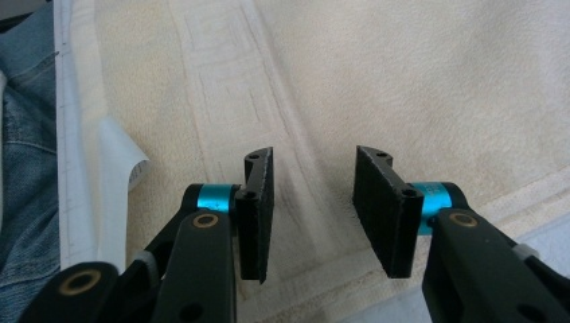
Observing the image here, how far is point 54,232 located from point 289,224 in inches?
7.01

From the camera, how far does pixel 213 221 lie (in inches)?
2.78

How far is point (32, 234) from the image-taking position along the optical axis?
0.199m

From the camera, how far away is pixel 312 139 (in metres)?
0.158

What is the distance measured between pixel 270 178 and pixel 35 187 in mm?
213

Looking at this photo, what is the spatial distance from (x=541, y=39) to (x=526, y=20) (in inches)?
0.57

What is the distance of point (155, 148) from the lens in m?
0.166

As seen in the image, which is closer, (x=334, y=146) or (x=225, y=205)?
(x=225, y=205)

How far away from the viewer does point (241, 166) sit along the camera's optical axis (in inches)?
6.16

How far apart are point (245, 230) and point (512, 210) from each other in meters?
0.116

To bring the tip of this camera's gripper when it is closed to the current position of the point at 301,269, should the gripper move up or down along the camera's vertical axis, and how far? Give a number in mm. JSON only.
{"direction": "down", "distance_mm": 38}

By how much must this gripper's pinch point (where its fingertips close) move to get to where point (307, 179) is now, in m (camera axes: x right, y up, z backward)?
(0.002, -0.003, -0.032)

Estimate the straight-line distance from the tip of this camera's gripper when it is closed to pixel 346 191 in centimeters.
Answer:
3.5

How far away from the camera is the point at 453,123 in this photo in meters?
0.154

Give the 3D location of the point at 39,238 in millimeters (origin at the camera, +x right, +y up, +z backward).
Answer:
(-166, -53, -197)

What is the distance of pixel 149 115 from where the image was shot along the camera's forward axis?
0.174 meters

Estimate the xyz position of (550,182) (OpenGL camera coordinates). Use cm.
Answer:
(12.8, -1.0, -14.0)

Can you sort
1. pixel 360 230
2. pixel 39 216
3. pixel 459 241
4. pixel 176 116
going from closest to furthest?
1. pixel 459 241
2. pixel 360 230
3. pixel 176 116
4. pixel 39 216

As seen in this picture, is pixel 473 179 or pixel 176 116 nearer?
pixel 473 179

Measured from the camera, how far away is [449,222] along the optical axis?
6.7 cm

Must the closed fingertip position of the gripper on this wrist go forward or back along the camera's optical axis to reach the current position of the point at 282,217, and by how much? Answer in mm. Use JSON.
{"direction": "forward", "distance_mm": 21}

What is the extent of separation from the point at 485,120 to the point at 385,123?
53 millimetres

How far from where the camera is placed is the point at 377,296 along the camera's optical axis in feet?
0.358

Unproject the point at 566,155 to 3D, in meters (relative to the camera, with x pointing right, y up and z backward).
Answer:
(0.140, 0.003, -0.144)

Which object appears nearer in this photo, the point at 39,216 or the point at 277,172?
the point at 277,172

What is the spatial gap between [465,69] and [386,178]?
0.127m

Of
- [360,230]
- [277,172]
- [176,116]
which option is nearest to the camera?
[360,230]
